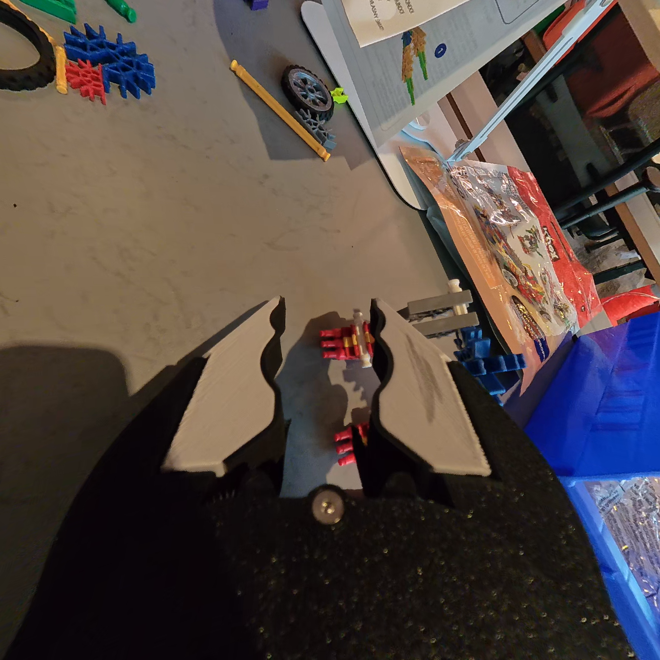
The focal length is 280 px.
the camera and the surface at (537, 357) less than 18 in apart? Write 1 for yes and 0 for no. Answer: 1
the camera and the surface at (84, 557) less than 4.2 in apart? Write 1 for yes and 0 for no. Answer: 1
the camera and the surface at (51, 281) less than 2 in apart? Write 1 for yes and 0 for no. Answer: 0
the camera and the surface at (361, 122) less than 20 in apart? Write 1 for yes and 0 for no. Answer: 1
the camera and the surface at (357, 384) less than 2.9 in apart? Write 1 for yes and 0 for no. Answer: 0
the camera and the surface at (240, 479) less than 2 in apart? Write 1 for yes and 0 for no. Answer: 0
